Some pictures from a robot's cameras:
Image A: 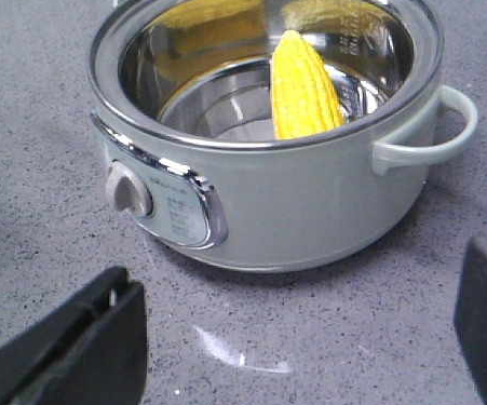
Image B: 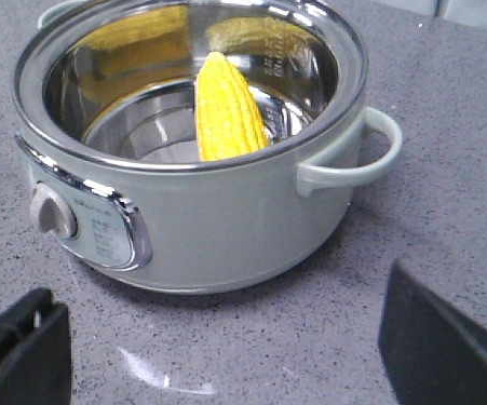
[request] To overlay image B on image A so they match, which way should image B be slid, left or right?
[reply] Right
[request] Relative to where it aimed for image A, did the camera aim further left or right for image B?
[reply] Right
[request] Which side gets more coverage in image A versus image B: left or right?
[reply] Left
